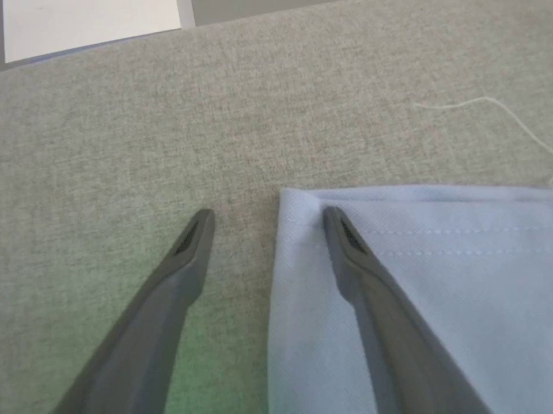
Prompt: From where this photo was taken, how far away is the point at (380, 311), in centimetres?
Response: 7.0 cm

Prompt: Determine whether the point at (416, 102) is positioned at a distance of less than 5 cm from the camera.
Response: no

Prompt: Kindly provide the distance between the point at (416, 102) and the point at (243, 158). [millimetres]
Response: 77 mm

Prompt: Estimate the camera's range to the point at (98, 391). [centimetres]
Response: 4.9 cm

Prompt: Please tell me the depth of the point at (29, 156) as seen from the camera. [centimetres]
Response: 10.3 cm

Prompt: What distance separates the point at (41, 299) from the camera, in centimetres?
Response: 9.5 cm

